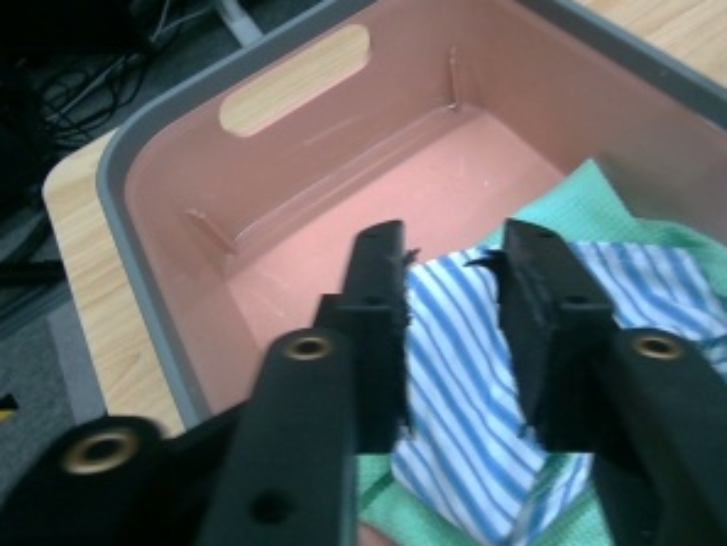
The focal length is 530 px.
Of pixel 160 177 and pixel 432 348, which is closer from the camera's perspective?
pixel 432 348

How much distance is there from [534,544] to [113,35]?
165.6cm

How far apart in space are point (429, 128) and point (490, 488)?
201 millimetres

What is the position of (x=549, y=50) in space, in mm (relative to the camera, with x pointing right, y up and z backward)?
(80, 95, -220)

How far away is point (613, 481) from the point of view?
2.81 inches

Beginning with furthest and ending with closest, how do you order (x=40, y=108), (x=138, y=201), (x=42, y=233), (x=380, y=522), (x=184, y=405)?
(x=40, y=108) > (x=42, y=233) > (x=138, y=201) > (x=380, y=522) > (x=184, y=405)

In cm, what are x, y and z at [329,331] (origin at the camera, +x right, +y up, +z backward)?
(-0.5, -0.9, -7.9)

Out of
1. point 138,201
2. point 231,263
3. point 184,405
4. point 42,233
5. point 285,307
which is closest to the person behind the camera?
point 184,405

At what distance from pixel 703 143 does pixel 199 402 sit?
0.608ft

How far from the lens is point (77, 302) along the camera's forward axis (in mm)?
317

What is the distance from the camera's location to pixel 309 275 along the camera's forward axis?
0.275 metres

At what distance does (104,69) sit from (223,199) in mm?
1652

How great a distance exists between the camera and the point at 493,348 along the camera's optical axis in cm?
20.2

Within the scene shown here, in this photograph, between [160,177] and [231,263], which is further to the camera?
[231,263]

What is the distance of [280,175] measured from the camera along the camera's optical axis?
0.946 feet

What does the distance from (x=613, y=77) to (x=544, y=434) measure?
166 millimetres

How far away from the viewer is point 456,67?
282mm

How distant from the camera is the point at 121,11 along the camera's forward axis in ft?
4.609

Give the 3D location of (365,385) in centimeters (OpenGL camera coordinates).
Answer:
(0.1, -1.7, -8.3)

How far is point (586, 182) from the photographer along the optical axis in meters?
0.221

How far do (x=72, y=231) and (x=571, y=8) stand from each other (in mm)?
311

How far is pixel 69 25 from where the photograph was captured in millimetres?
1467

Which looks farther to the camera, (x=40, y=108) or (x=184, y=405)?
(x=40, y=108)
